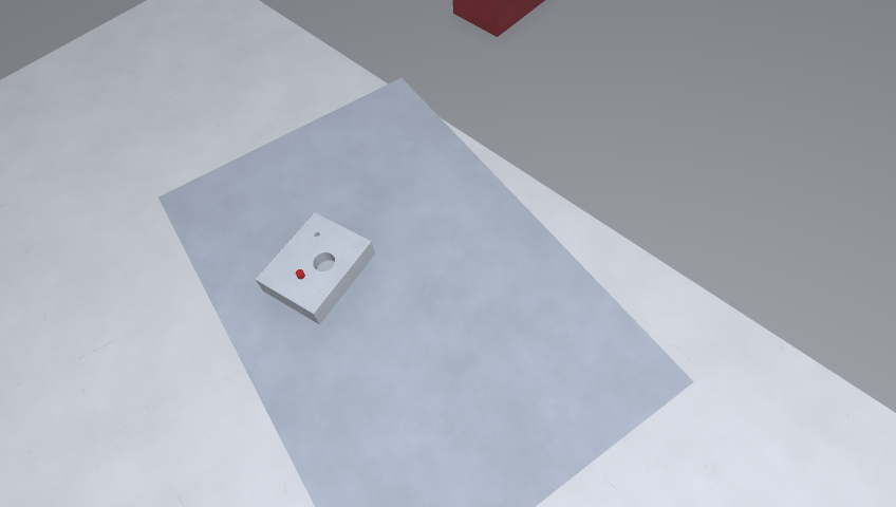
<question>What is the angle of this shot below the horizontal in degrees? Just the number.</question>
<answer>58</answer>
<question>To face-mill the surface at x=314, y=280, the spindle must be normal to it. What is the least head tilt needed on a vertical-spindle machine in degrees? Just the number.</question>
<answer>0</answer>
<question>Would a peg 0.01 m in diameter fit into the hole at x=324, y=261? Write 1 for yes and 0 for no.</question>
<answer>1</answer>
